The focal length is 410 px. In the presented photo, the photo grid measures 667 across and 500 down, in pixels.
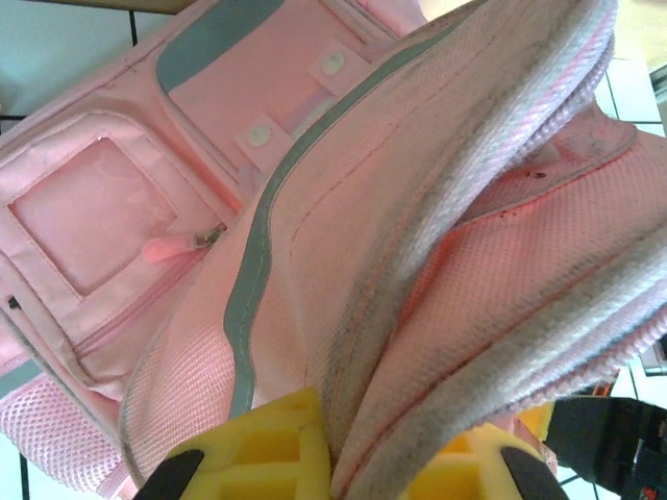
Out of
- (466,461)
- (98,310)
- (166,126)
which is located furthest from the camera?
(166,126)

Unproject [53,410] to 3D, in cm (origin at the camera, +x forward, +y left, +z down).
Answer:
(23.5, 16.0, 9.1)

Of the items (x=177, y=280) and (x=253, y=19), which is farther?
(x=253, y=19)

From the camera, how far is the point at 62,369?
23.2cm

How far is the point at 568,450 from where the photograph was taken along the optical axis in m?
0.29

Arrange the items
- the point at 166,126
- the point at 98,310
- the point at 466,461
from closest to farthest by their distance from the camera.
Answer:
1. the point at 466,461
2. the point at 98,310
3. the point at 166,126

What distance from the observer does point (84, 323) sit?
24.6 centimetres

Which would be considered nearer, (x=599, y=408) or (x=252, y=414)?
(x=252, y=414)

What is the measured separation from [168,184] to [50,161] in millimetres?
75

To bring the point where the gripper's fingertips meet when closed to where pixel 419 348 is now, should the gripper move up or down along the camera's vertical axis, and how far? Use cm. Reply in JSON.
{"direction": "up", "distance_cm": 2.1}

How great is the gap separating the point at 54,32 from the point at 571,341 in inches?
16.43

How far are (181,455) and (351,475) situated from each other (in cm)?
2.6

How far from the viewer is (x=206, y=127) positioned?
0.30 m

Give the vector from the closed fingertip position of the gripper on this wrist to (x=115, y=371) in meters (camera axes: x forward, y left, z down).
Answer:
(0.142, 0.126, 0.035)

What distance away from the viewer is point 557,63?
0.06 metres

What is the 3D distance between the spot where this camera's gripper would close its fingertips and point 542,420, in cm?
27.8

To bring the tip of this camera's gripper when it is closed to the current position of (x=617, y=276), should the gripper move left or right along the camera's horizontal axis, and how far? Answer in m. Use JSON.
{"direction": "right", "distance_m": 0.033}

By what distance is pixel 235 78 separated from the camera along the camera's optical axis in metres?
0.32

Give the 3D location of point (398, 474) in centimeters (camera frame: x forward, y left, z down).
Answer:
(5.0, -0.8, 2.7)

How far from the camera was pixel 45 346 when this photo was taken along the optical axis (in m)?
0.23

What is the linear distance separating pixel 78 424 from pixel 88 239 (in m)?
0.11

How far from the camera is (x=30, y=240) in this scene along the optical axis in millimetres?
256

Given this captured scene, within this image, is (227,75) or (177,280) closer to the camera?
(177,280)

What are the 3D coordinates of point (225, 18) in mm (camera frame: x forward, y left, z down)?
(334, 86, -191)

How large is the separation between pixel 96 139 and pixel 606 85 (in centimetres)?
64.1

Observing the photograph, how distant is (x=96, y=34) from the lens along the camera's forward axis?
1.107 feet
